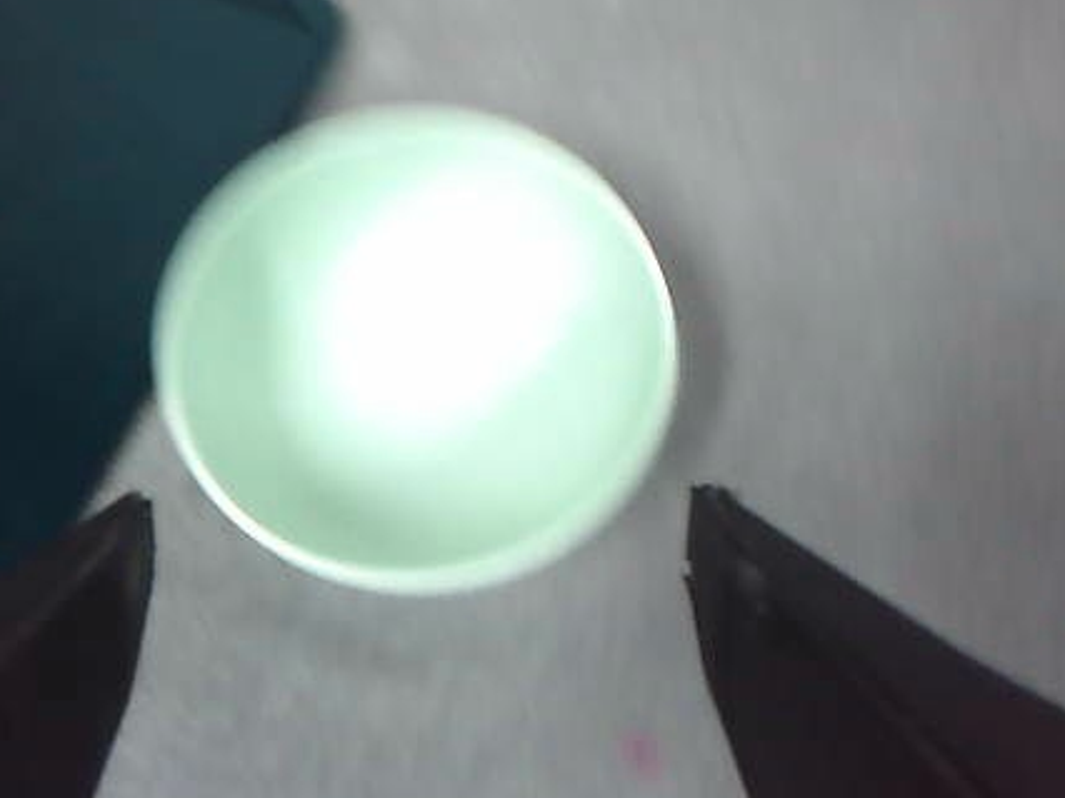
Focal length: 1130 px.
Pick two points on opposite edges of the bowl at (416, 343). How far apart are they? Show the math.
Actual span ≈ 14.1 cm
Edges: (153, 350), (678, 350)
Apparent span = 678 - 153 = 525 px
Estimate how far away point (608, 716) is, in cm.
30.9
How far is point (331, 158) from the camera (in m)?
0.339
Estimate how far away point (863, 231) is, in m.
0.374
